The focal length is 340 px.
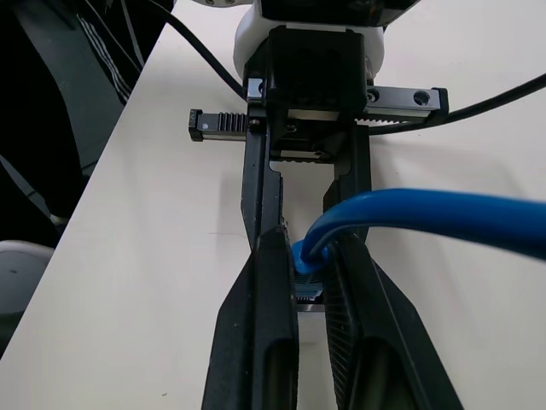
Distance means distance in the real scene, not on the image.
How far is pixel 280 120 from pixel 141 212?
0.104 m

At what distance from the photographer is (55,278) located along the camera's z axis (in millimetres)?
168

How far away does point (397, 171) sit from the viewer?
0.204m

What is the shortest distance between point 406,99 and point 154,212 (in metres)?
0.139

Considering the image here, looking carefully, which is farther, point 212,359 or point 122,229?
point 122,229

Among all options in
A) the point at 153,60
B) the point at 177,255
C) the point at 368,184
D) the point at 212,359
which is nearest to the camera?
the point at 212,359

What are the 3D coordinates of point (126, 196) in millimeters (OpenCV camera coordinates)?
(-84, -7, 197)

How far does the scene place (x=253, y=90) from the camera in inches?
5.12

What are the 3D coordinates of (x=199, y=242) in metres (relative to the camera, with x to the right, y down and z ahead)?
(-0.037, 0.018, 0.178)

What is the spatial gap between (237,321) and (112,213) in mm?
152

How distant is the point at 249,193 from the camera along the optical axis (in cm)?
12.6

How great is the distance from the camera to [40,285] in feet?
0.544

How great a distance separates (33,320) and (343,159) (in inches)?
6.28

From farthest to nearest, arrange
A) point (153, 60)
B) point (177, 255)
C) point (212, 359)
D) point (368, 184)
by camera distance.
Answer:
point (153, 60) → point (177, 255) → point (368, 184) → point (212, 359)

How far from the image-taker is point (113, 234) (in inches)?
7.16

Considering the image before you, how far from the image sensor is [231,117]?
5.79 inches

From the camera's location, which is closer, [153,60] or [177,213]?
[177,213]

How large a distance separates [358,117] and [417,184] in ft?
0.278

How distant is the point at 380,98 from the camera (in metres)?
0.134

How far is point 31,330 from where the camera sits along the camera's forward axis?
15.4cm

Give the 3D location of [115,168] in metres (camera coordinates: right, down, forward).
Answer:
(-0.097, -0.024, 0.210)

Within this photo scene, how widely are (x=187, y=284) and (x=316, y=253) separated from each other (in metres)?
0.103

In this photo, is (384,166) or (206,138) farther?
(384,166)
